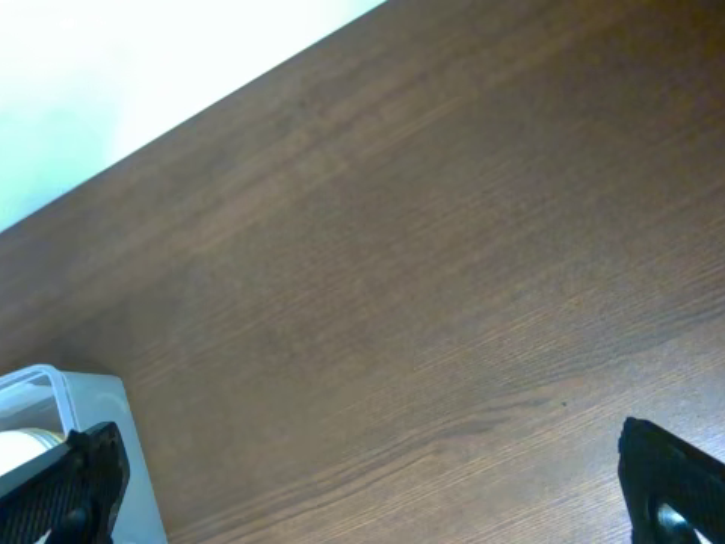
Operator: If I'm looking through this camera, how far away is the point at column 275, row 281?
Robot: 47.9 cm
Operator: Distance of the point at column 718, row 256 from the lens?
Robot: 40.1 cm
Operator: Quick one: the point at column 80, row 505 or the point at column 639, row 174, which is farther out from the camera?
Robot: the point at column 639, row 174
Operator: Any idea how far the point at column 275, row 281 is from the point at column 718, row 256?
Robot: 38.7 cm
